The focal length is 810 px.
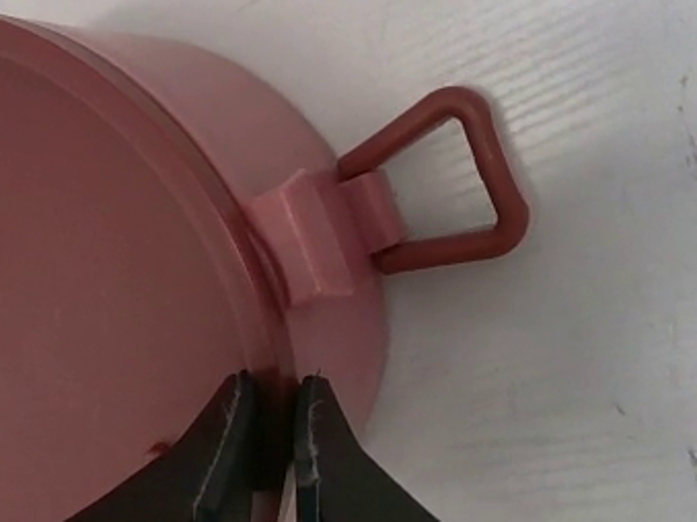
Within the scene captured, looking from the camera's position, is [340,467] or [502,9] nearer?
[340,467]

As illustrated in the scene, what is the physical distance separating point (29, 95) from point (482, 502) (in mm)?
143

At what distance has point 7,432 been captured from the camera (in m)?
0.169

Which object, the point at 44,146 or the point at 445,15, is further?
the point at 445,15

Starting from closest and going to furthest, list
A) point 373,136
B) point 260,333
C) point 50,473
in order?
point 260,333
point 50,473
point 373,136

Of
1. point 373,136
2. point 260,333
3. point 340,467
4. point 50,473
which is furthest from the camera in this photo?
point 373,136

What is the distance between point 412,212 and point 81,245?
0.080 metres

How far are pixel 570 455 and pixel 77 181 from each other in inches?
5.10

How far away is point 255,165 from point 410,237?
0.188 feet

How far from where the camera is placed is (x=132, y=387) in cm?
15.6

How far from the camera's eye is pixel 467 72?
7.30 inches

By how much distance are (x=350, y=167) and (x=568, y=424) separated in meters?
0.081

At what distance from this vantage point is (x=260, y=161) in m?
0.155

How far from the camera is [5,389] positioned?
0.167 meters

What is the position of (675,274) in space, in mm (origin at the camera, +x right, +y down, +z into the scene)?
(71, 3, 179)

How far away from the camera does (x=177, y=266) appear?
147mm

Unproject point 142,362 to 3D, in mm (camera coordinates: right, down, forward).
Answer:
(-40, 20, 154)

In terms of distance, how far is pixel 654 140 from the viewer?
0.175m

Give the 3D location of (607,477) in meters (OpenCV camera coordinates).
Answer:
(0.062, 0.052, 0.193)

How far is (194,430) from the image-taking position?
0.112m

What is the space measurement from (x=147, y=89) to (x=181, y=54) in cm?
5.6

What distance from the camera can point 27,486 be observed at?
17.0 cm

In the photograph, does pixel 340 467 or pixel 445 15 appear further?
pixel 445 15
